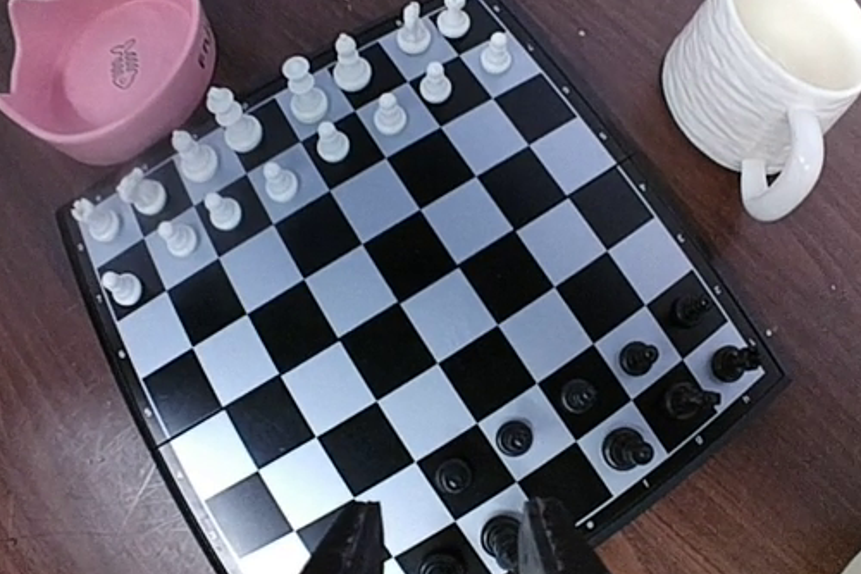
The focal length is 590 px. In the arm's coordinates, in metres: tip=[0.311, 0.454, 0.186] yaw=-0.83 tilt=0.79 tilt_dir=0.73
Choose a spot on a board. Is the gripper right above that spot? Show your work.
Board: at (348, 342)
Spot straight below the gripper: (450, 476)
Offset right in the picture ≈ -0.044 m
Offset up in the picture ≈ 0.060 m
Picture right, in the arm's axes = (cos(yaw), sin(yaw)) = (cos(-0.83), sin(-0.83)) = (0.675, -0.738)
Picture up, in the arm's axes = (-sin(yaw), cos(yaw)) = (0.738, 0.675)
Move = offset right * picture right + offset up * picture up = -0.044 * (0.675, -0.738) + 0.060 * (0.738, 0.675) = (0.015, 0.073) m
Target = tip + move = (0.311, 0.454) + (0.015, 0.073) = (0.326, 0.527) m
Length of the move = sqrt(0.015^2 + 0.073^2) = 0.075 m
Lined up (within 0.02 m)? 0.075 >= 0.02, so no
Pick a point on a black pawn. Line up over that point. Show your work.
Black pawn: at (515, 435)
Spot straight below the gripper: (450, 476)
Offset right in the picture ≈ 0.028 m
Offset up in the picture ≈ 0.017 m
Picture right, in the arm's axes = (cos(yaw), sin(yaw)) = (cos(-0.83), sin(-0.83)) = (0.675, -0.738)
Picture up, in the arm's axes = (-sin(yaw), cos(yaw)) = (0.738, 0.675)
Move = offset right * picture right + offset up * picture up = 0.028 * (0.675, -0.738) + 0.017 * (0.738, 0.675) = (0.031, -0.009) m
Target = tip + move = (0.311, 0.454) + (0.031, -0.009) = (0.342, 0.445) m
Length of the move = sqrt(0.031^2 + (-0.009)^2) = 0.032 m
Lined up before the move (within 0.02 m)? 0.032 >= 0.02, so no
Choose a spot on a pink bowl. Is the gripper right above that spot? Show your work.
Pink bowl: at (114, 61)
Spot straight below the gripper: (450, 476)
Offset right in the picture ≈ -0.203 m
Offset up in the picture ≈ 0.225 m
Picture right, in the arm's axes = (cos(yaw), sin(yaw)) = (cos(-0.83), sin(-0.83)) = (0.675, -0.738)
Picture up, in the arm's axes = (-sin(yaw), cos(yaw)) = (0.738, 0.675)
Move = offset right * picture right + offset up * picture up = -0.203 * (0.675, -0.738) + 0.225 * (0.738, 0.675) = (0.029, 0.302) m
Target = tip + move = (0.311, 0.454) + (0.029, 0.302) = (0.340, 0.756) m
Length of the move = sqrt(0.029^2 + 0.302^2) = 0.303 m
Lined up (within 0.02 m)? 0.303 >= 0.02, so no
